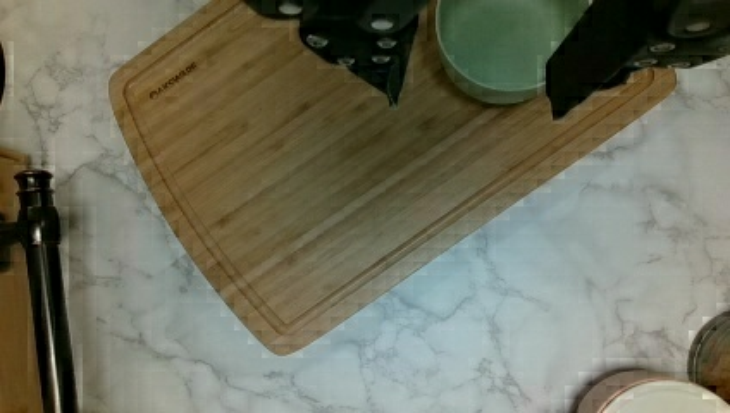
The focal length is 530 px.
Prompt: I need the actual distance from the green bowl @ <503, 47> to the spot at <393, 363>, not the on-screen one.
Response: They're about 27.3 cm apart.

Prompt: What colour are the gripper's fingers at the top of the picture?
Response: Black

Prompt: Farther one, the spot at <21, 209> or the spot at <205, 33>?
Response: The spot at <205, 33>.

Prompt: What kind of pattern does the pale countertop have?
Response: Grey marble-like veins

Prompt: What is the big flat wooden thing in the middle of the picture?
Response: A cutting board

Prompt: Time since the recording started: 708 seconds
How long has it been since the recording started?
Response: 708 seconds

